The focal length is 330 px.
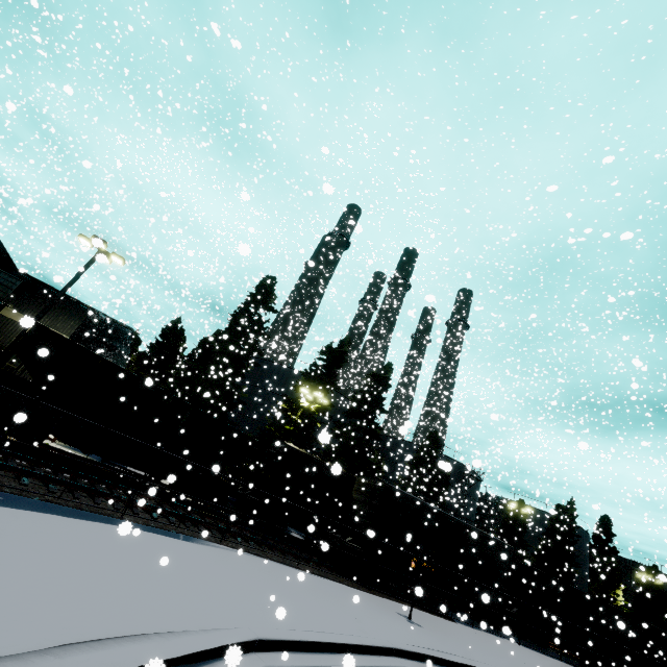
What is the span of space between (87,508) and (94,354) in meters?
6.78

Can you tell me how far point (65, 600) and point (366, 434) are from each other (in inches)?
1055

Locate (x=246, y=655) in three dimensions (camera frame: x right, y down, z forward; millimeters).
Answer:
(-1544, 5705, 5918)

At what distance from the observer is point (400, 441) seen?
4331 centimetres

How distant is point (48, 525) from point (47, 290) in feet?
63.4

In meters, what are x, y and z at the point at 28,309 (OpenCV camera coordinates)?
(-18.41, -1.48, 20.14)

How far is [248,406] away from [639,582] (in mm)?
58087

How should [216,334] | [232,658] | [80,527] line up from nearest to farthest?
1. [232,658]
2. [80,527]
3. [216,334]

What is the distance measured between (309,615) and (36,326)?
14.0 meters

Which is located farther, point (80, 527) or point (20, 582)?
point (80, 527)

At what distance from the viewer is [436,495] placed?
35.3m

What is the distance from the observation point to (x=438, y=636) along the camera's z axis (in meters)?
12.8

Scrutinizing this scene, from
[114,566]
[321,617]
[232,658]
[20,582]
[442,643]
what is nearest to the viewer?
[232,658]

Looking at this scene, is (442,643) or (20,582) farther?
(442,643)

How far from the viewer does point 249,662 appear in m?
5.71

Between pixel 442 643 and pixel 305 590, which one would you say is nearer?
pixel 305 590

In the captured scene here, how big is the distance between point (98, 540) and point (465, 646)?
14.1m

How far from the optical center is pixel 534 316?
33.1 ft

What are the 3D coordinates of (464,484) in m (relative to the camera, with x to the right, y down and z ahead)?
(16.18, 18.63, 41.25)

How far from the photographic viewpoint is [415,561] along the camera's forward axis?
47.9ft

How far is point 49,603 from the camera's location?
455 cm

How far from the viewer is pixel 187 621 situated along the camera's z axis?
5.69 metres

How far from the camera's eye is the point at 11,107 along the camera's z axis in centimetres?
706
